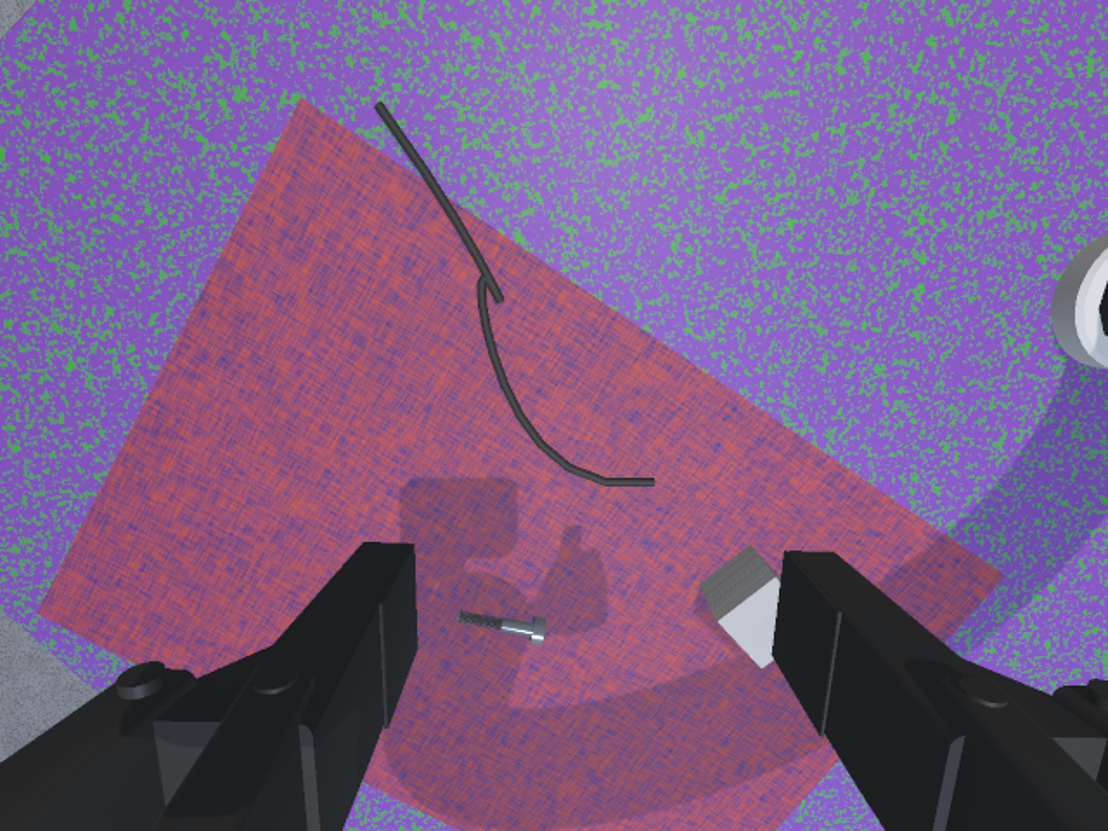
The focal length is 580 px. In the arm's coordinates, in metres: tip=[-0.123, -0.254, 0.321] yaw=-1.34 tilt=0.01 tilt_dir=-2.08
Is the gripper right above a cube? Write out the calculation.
Cube: at (747, 603)
Spot straight below the gripper: (563, 374)
Offset right in the picture ≈ 0.121 m
Offset up in the picture ≈ -0.138 m
Picture right, in the arm's axes = (cos(yaw), sin(yaw)) = (cos(-1.34), sin(-1.34)) = (0.229, -0.973)
Picture up, in the arm's axes = (-sin(yaw), cos(yaw)) = (0.973, 0.229)
Move = offset right × picture right + offset up × picture up = 0.121 × (0.229, -0.973) + (-0.138) × (0.973, 0.229) = (-0.107, -0.149) m
Target = tip + move = (-0.123, -0.254) + (-0.107, -0.149) = (-0.230, -0.403) m
Distance to move = √((-0.107)² + (-0.149)²) = 0.183 m
Lined up (within 0.02 m)? 0.183 ≥ 0.02, so no
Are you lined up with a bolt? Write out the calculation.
Bolt: at (508, 625)
Spot straight below the gripper: (563, 374)
Offset right in the picture ≈ -0.035 m
Offset up in the picture ≈ -0.179 m
Picture right, in the arm's axes = (cos(yaw), sin(yaw)) = (cos(-1.34), sin(-1.34)) = (0.229, -0.973)
Picture up, in the arm's axes = (-sin(yaw), cos(yaw)) = (0.973, 0.229)
Move = offset right × picture right + offset up × picture up = -0.035 × (0.229, -0.973) + (-0.179) × (0.973, 0.229) = (-0.182, -0.007) m
Target = tip + move = (-0.123, -0.254) + (-0.182, -0.007) = (-0.305, -0.261) m
Distance to move = √((-0.182)² + (-0.007)²) = 0.182 m
Lined up (within 0.02 m)? 0.182 ≥ 0.02, so no
